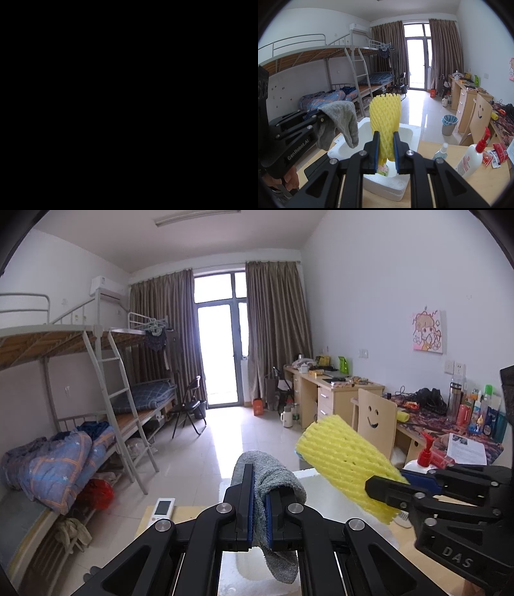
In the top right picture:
Looking through the camera, the white foam box at [411, 132] is about 0.24 meters away.
From the viewpoint of this photo, the spot at pixel [343, 85] is 2.23 meters away.
Measured from the camera, the spot at pixel [453, 86] sits behind the spot at pixel [370, 192] by 1.71 meters.
Measured from the camera, the farther of the spot at pixel [414, 97] and the spot at pixel [432, 121] is the spot at pixel [414, 97].
The straight-line distance between the spot at pixel [344, 73] and the white foam box at [411, 132] is 2.89 meters.
Looking at the spot at pixel [420, 80] and the spot at pixel [344, 73], what sits nearer the lens is the spot at pixel [344, 73].
The straight-line distance between the spot at pixel [432, 121] and the spot at pixel [420, 80] is 2.11 meters.
